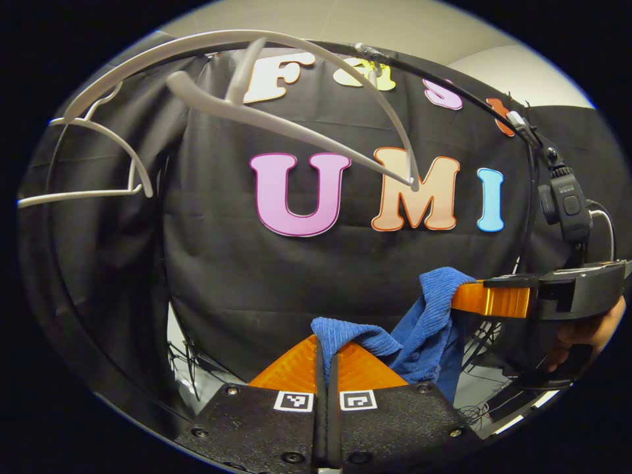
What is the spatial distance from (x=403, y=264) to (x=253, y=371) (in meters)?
0.95

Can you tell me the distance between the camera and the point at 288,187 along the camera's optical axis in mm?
620

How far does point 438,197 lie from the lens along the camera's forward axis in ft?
1.93

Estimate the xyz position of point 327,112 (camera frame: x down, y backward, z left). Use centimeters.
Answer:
(-46.9, -58.4, -3.2)

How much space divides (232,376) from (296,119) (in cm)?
155.4

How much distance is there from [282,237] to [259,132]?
1.339 feet

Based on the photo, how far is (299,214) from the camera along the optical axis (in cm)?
62.9

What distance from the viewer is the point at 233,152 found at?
0.62 m

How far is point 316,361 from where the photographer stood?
3.74 inches

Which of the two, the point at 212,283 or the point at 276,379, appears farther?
the point at 212,283

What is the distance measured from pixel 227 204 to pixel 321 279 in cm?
41.4

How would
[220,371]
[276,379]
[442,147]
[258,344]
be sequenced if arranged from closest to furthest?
[276,379], [442,147], [258,344], [220,371]

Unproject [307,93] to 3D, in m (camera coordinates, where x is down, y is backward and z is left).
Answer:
(-0.588, -0.592, 0.038)

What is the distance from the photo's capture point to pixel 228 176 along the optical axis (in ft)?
2.07

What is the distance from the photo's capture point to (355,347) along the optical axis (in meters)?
0.11

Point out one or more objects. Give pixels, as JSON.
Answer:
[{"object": "blue ribbed cloth", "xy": [425, 322]}, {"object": "pale plastic hanger", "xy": [274, 118]}]

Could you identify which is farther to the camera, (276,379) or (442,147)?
(442,147)

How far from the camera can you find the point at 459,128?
22.47 inches
